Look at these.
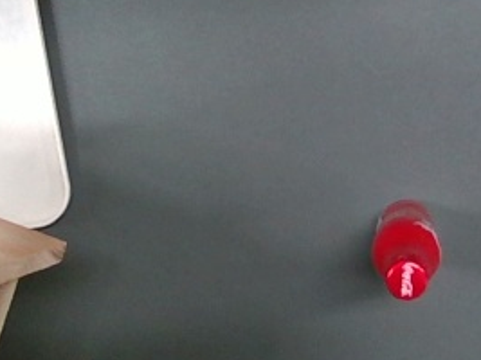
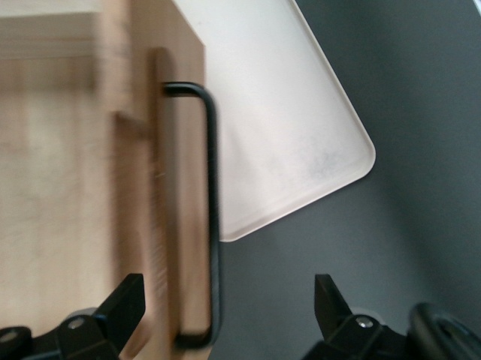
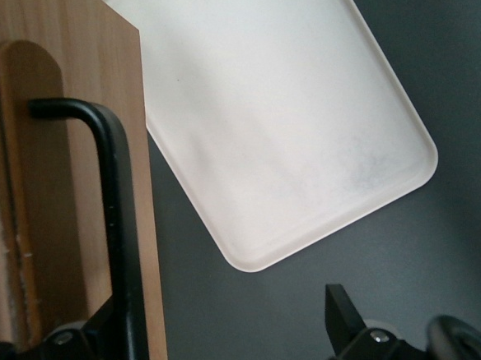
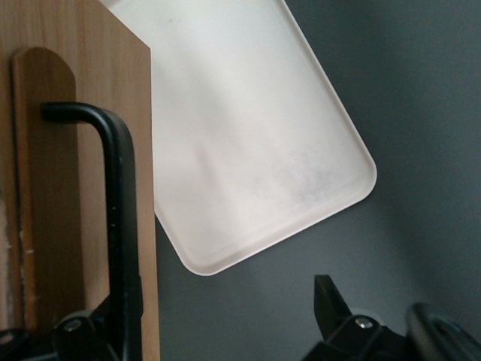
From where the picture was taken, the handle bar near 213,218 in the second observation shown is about 19.1 centimeters away.
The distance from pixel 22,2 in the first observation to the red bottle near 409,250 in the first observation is 42.9 centimeters.
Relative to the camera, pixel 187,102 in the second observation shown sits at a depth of 22.8 centimeters.
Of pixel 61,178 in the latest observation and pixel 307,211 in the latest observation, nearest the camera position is pixel 61,178 in the latest observation.
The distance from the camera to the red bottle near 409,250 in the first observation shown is 46.6 centimeters.
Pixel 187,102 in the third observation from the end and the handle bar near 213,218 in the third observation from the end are 9.7 centimeters apart.
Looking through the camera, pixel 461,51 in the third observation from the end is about 37.2 centimeters away.
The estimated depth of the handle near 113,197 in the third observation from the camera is 11.3 centimeters.
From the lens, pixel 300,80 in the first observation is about 63.0 centimeters away.
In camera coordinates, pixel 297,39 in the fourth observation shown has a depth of 34.4 centimeters.
